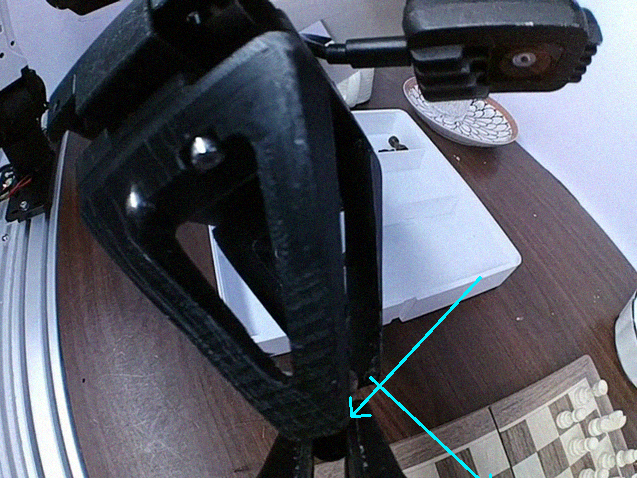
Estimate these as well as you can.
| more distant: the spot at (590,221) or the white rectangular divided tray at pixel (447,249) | spot at (590,221) |
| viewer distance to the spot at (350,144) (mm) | 106 |
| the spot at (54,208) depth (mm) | 316 |
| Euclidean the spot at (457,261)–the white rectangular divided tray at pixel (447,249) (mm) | 17 |
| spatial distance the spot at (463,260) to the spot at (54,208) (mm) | 474 |
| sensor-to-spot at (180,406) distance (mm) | 218 |
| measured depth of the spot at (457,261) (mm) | 332 |
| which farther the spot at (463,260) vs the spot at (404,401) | spot at (463,260) |
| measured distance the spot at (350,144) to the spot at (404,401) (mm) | 218 |
